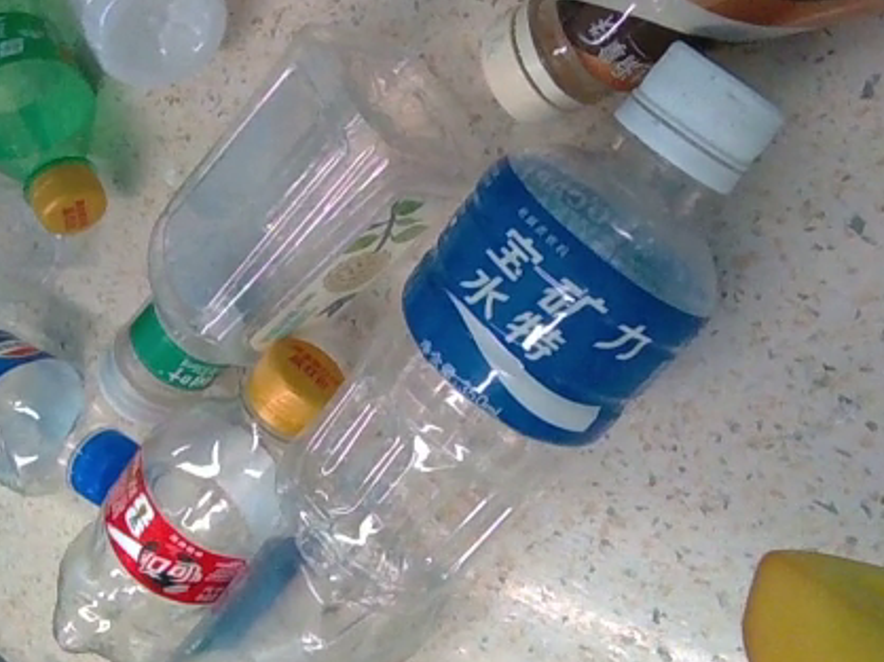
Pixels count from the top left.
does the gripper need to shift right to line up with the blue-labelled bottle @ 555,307 Yes.
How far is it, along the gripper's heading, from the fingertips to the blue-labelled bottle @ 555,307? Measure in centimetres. 8.9 centimetres forward.
